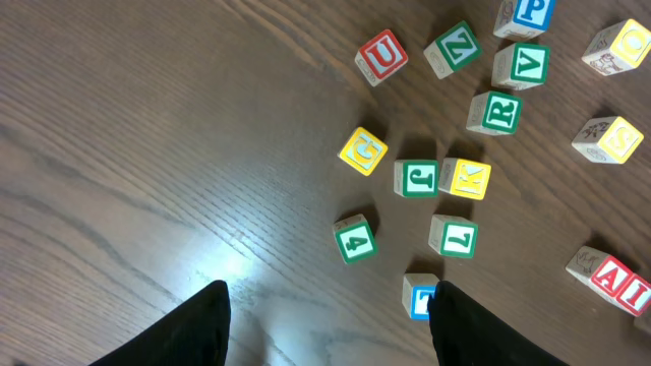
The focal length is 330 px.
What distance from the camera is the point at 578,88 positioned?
0.298 meters

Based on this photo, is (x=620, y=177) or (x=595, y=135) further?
(x=620, y=177)

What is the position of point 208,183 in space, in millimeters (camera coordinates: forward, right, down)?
(296, -108, 0)

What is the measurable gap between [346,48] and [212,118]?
133mm

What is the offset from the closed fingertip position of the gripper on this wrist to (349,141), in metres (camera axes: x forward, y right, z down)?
(0.171, 0.018, -0.068)

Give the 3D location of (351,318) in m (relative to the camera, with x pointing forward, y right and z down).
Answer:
(0.315, 0.022, 0.129)

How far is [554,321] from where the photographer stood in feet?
1.056

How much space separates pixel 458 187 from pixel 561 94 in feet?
0.451

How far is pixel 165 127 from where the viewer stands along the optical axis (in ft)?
0.951

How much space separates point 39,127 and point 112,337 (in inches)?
7.95

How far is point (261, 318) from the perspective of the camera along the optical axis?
31.2 centimetres

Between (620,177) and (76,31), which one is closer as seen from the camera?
(76,31)

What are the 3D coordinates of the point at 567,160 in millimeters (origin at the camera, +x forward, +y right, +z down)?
(305, 222, -22)

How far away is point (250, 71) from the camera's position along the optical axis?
287 millimetres

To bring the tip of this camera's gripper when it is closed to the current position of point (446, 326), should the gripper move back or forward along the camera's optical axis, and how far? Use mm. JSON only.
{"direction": "back", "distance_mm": 18}

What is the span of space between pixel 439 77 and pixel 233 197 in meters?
0.212

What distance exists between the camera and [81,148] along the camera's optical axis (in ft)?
0.950

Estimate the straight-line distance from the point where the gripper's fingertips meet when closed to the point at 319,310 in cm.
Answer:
23.4

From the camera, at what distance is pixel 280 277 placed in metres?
0.308

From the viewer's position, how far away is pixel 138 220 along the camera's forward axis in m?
0.298

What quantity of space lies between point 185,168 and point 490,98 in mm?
266

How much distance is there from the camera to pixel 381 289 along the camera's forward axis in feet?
1.025

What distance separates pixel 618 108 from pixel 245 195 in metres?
0.351

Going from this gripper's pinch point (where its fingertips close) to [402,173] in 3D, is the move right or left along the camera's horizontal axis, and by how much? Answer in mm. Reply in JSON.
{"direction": "right", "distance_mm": 62}
